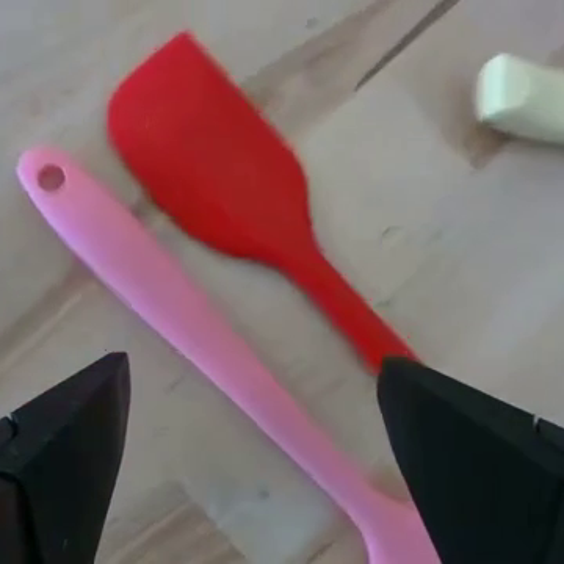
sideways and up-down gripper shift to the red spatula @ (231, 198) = 0.5 cm to the left, then 3.1 cm up
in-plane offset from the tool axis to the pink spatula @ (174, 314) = 2.0 cm to the left, then 0.1 cm up
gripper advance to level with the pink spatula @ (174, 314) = 3.2 cm
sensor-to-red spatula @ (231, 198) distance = 13.9 cm
